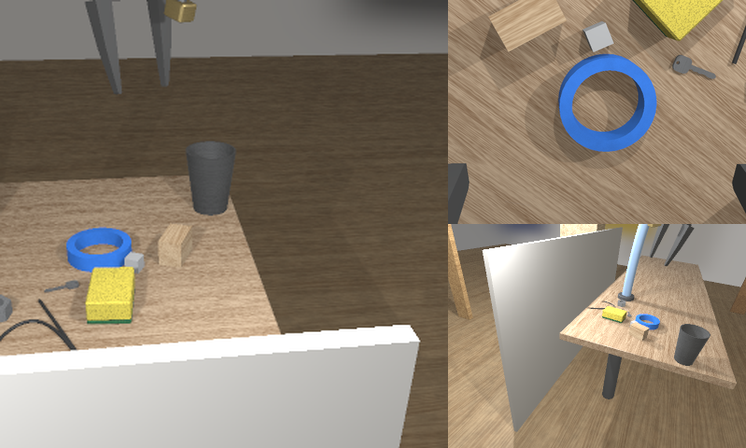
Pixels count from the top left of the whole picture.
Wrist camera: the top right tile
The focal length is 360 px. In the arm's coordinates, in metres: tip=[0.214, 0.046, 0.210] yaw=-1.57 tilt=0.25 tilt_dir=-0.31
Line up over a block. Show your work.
Block: at (597, 36)
Where the gripper would land: (558, 45)
Gap right in the picture: about 0.038 m
Gap up in the picture: about 0.012 m
Picture right, in the arm's axes = (cos(yaw), sin(yaw)) = (cos(-1.57), sin(-1.57)) = (0.001, -1.000)
Picture up, in the arm's axes = (-sin(yaw), cos(yaw)) = (1.000, 0.001)
Move = gap right * picture right + gap up * picture up = 0.038 * (0.001, -1.000) + 0.012 * (1.000, 0.001) = (0.012, -0.038) m
Target = tip + move = (0.214, 0.046) + (0.012, -0.038) = (0.226, 0.008) m
Length of the move = sqrt(0.012^2 + (-0.038)^2) = 0.040 m
Lined up before moving (within 0.02 m)? 0.040 >= 0.02, so no
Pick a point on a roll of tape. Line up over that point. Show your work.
Roll of tape: at (618, 134)
Where the gripper would land: (558, 45)
Gap right in the picture: about 0.064 m
Gap up in the picture: about -0.096 m
Picture right, in the arm's axes = (cos(yaw), sin(yaw)) = (cos(-1.57), sin(-1.57)) = (0.001, -1.000)
Picture up, in the arm's axes = (-sin(yaw), cos(yaw)) = (1.000, 0.001)
Move = gap right * picture right + gap up * picture up = 0.064 * (0.001, -1.000) + (-0.096) * (1.000, 0.001) = (-0.096, -0.064) m
Target = tip + move = (0.214, 0.046) + (-0.096, -0.064) = (0.118, -0.018) m
Length of the move = sqrt((-0.096)^2 + (-0.064)^2) = 0.115 m
Lined up before moving (within 0.02 m)? 0.115 >= 0.02, so no
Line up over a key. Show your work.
Key: at (687, 65)
Where the gripper would land: (558, 45)
Gap right in the picture: about 0.140 m
Gap up in the picture: about -0.023 m
Picture right, in the arm's axes = (cos(yaw), sin(yaw)) = (cos(-1.57), sin(-1.57)) = (0.001, -1.000)
Picture up, in the arm's axes = (-sin(yaw), cos(yaw)) = (1.000, 0.001)
Move = gap right * picture right + gap up * picture up = 0.140 * (0.001, -1.000) + (-0.023) * (1.000, 0.001) = (-0.023, -0.140) m
Target = tip + move = (0.214, 0.046) + (-0.023, -0.140) = (0.191, -0.094) m
Length of the move = sqrt((-0.023)^2 + (-0.140)^2) = 0.142 m
Lined up before moving (within 0.02 m)? 0.142 >= 0.02, so no
